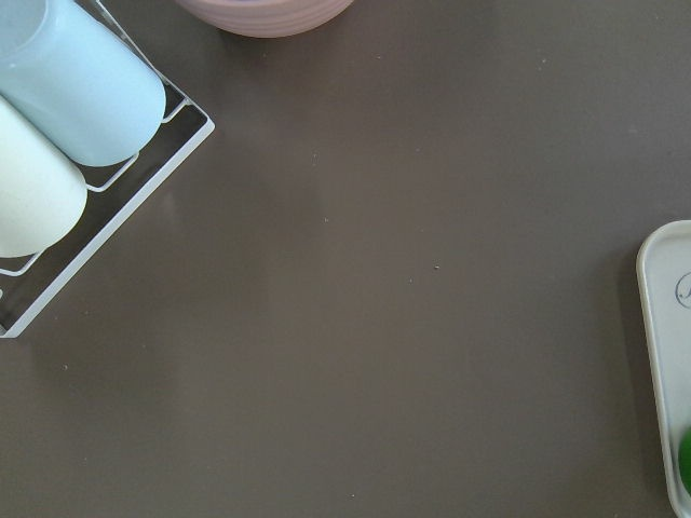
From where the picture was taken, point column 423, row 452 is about thirty-six centimetres away.
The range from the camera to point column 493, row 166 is thirty-eight centimetres.
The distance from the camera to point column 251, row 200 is thirty-nine centimetres.
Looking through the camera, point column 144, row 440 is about thirty-seven centimetres away.
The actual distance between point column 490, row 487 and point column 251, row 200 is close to twenty-seven centimetres.
